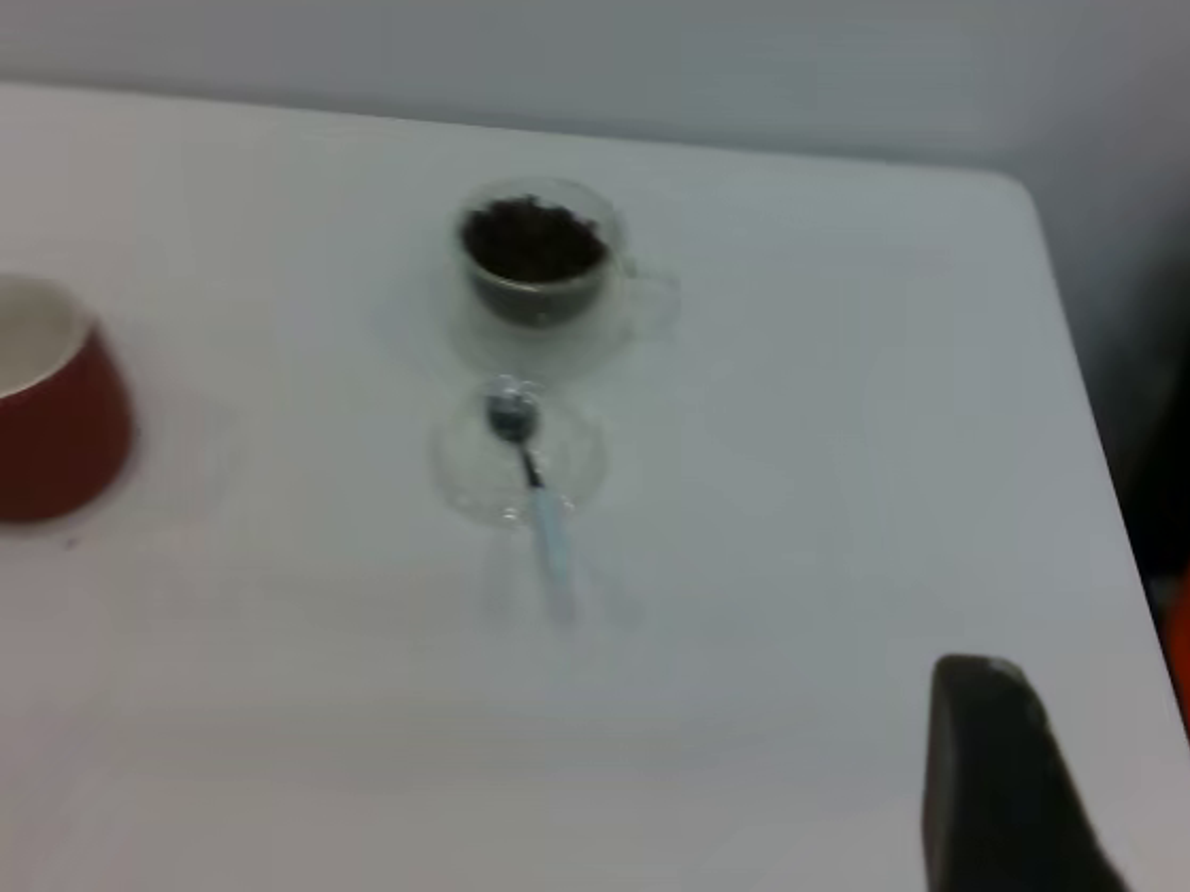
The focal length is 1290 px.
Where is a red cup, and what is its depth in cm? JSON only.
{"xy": [64, 392], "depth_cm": 55.3}
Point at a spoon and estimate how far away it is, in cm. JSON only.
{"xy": [514, 411], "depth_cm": 66.8}
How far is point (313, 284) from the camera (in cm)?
71.6
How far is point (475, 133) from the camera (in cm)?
81.5
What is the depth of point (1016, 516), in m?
0.65
